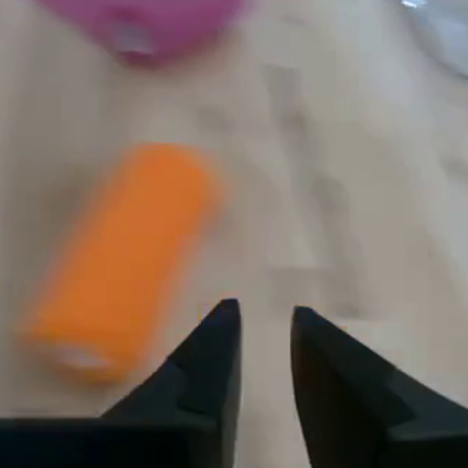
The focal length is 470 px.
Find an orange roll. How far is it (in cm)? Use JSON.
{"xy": [98, 310], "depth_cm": 16.9}
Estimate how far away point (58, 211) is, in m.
0.228
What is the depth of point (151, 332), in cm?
18.8
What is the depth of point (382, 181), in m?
0.308
